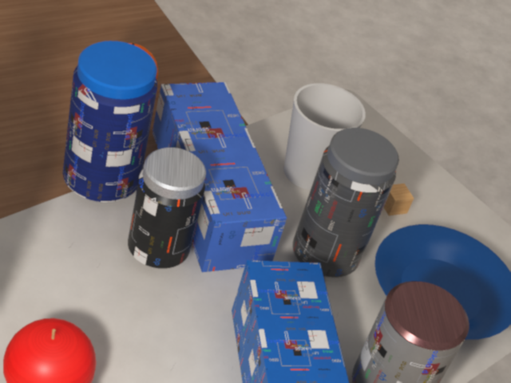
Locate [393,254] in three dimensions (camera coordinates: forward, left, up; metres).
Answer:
(1.019, -0.141, -0.064)

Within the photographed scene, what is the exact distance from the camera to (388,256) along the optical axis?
101.3 cm

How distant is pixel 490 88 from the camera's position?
2.555m

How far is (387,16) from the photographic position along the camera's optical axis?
2703mm

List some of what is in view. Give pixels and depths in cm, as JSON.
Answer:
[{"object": "cup", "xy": [313, 136], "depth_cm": 102.3}, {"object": "cube", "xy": [398, 200], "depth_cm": 106.7}]

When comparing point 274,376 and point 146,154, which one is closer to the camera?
point 274,376

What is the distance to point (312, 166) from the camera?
3.460 feet

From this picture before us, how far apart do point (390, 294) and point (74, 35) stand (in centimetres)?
55.4

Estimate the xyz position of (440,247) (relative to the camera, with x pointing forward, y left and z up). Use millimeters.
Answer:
(1046, -194, -59)

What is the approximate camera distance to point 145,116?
943 mm

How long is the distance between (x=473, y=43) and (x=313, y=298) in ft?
6.446

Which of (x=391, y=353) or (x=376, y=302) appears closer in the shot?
(x=391, y=353)

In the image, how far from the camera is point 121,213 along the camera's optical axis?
3.276 ft

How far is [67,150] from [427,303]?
0.383 metres

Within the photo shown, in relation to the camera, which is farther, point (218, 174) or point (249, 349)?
point (218, 174)

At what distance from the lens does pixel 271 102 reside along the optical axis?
2320 millimetres

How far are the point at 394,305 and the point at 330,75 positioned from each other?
1659 mm

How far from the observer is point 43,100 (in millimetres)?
1097
